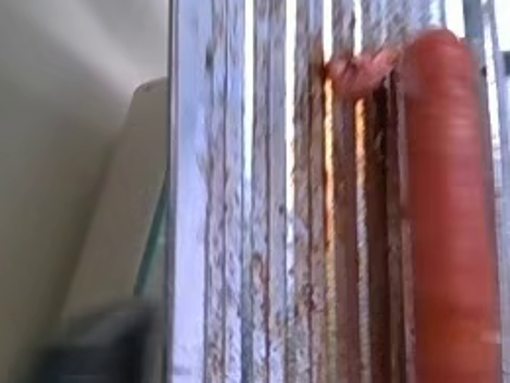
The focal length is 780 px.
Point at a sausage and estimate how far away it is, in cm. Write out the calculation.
Position in the image: (448, 281)
Edge pixels: (409, 280), (497, 278)
Size in the image = sqrt((497 - 409)**2 + (280 - 278)**2) = 88 px
True size ~ 1.9 cm
Depth = focal length * true size / size in the image = 780 * 1.9 / 88 = 16.8 cm
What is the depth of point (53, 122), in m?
0.242
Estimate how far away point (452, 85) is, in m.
0.171
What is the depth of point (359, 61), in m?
0.172
